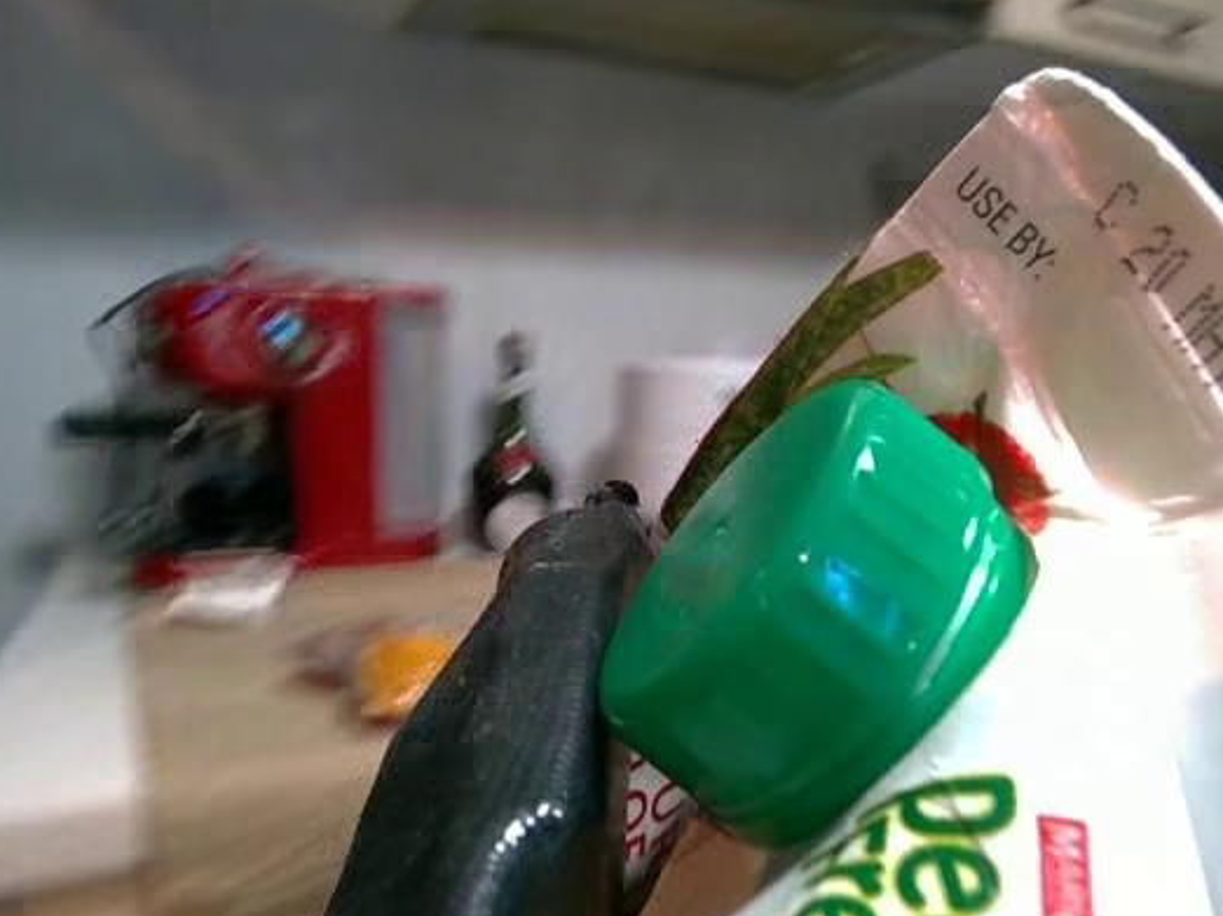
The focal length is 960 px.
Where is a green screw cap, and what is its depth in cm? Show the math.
Position in the image: (844, 577)
Opposite edges: (677, 778), (956, 446)
Size in the image = sqrt((956 - 677)^2 + (778 - 446)^2) = 434 px
Physical size: about 3.0 cm
Distance = focal length * physical size / size in the image = 960 * 3.0 / 434 = 6.6 cm
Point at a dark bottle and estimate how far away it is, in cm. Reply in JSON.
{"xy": [511, 479], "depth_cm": 99.0}
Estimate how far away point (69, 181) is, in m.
0.90
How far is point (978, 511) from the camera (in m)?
0.07
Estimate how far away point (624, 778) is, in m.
0.07
